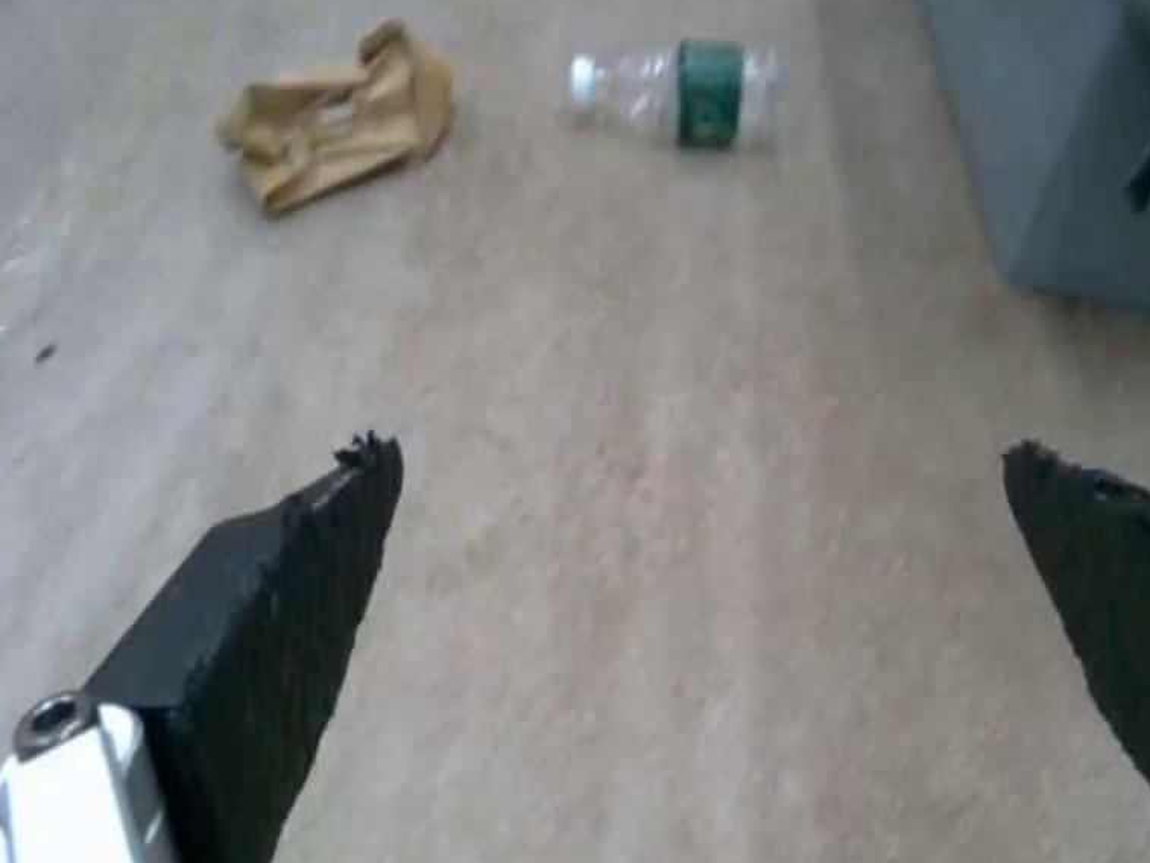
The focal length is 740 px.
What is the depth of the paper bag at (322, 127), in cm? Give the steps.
Real size: about 16.8 cm
Edge pixels: (241, 165), (449, 69)
Size in pixels = sqrt((449 - 241)^2 + (165 - 69)^2) = 229 px
Depth = focal length * real size / size in pixels = 740 * 16.8 / 229 = 54.3 cm
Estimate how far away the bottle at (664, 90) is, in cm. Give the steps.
Real size: about 17.6 cm
Edge pixels: (568, 84), (776, 99)
Size in pixels = sqrt((776 - 568)^2 + (99 - 84)^2) = 209 px
Depth = focal length * real size / size in pixels = 740 * 17.6 / 209 = 62.3 cm
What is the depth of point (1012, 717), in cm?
39.2
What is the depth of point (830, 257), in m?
0.58
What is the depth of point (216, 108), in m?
0.61
